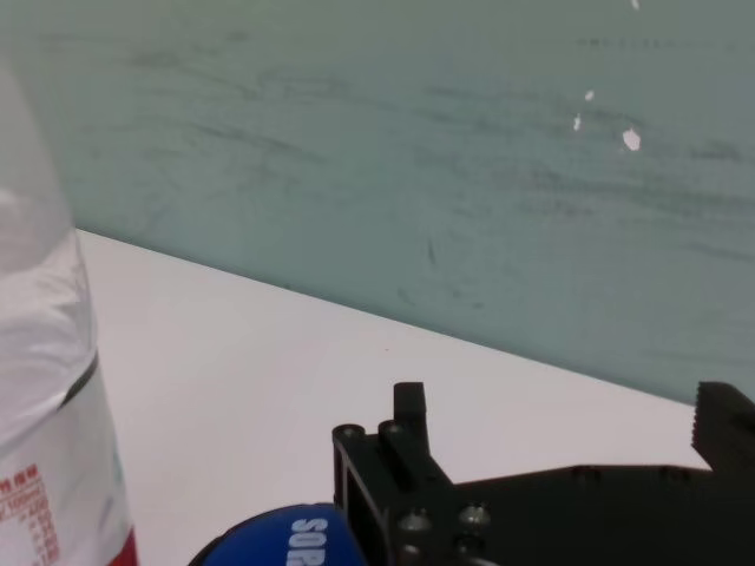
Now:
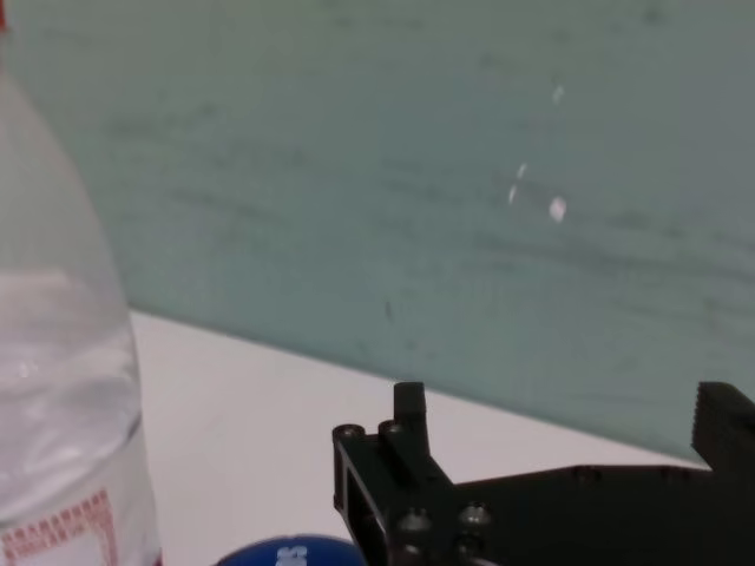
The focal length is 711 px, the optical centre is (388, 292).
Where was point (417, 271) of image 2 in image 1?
[463, 216]
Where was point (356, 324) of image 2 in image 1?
[395, 274]
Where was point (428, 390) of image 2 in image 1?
[472, 349]
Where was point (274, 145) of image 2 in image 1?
[308, 73]
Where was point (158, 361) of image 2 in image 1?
[185, 308]
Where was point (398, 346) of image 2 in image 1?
[440, 299]
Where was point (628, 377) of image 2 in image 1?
[703, 341]
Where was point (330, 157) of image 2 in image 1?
[370, 86]
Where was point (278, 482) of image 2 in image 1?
[303, 444]
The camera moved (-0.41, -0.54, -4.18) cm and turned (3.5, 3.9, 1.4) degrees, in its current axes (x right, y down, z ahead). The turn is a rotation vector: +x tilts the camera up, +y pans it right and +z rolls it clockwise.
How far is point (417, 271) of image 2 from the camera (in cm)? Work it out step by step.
In image 1: (463, 216)
Lens distortion: small
Corrected for the turn = (463, 216) rotated by (-3.5, -3.9, -1.4) degrees = (413, 259)
Disparity in y = 259 − 271 = -12 px
Pixels from centre = 259 − 292 = -33 px
Depth = (focal length × move down − pixels from centre × move ahead) ÷ disparity = (711 × (-0.54) − (-33) × (-4.18)) ÷ (-12) = (-383.94 − 137.94) ÷ (-12) = -521.88 ÷ (-12) = 43.5 cm
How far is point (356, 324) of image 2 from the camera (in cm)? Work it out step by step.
In image 1: (395, 274)
Lens distortion: small
Corrected for the turn = (395, 274) rotated by (-3.5, -3.9, -1.4) degrees = (347, 318)
Disparity in x = 347 − 356 = -9 px, too small to triangulate
Estimated depth ≈ 47.3 cm
